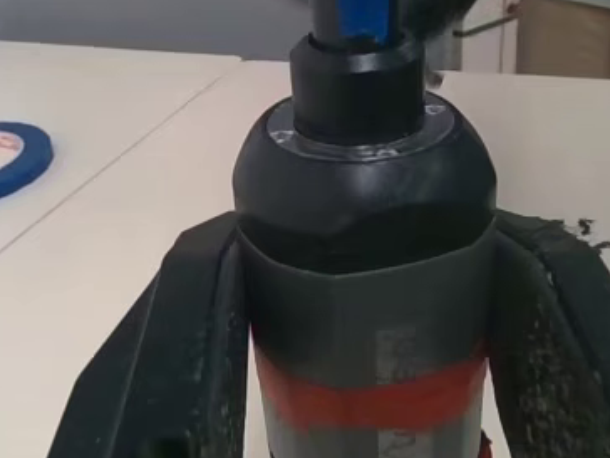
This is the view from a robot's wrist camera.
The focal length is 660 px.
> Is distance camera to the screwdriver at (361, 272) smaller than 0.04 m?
No.
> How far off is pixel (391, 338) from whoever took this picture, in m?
Its depth is about 0.080 m.
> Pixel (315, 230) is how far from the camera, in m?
0.074 m, roughly.
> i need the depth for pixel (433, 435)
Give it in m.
Somewhere near 0.089 m.
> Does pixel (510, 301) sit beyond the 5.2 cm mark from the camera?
Yes.
